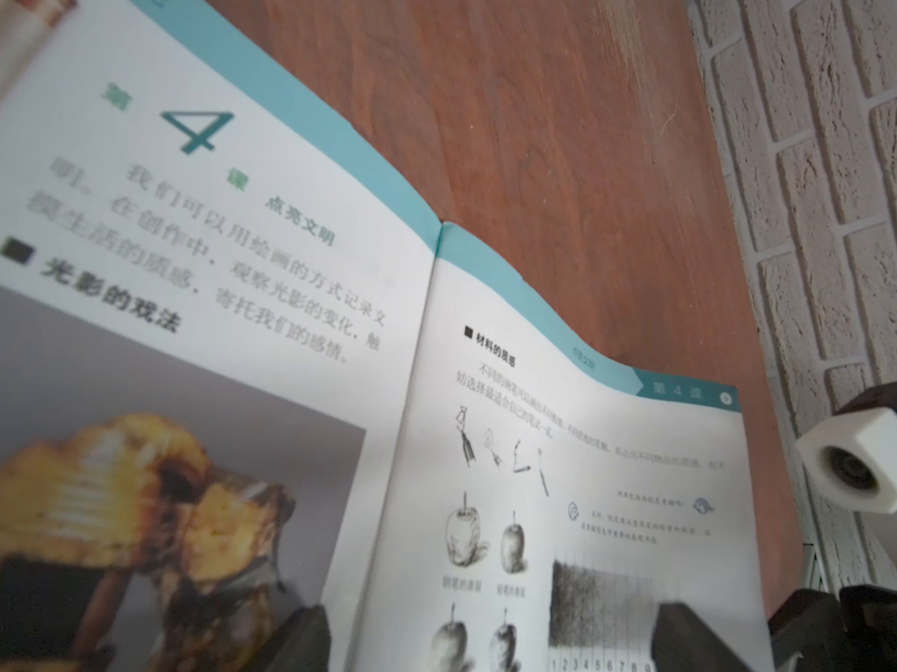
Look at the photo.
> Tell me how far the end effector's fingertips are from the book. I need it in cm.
~6.9 centimeters
